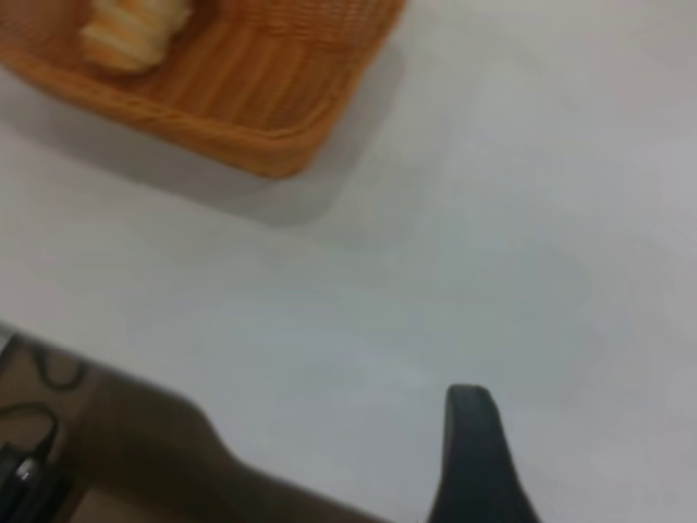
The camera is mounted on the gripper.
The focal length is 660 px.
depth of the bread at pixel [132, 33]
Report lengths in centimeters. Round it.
51 centimeters
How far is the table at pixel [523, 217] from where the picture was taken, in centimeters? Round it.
50 centimeters
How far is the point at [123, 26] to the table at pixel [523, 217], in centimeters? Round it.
34 centimeters
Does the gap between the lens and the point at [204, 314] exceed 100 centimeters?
nope
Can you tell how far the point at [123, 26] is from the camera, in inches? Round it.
20 inches
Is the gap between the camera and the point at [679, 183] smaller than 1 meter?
yep
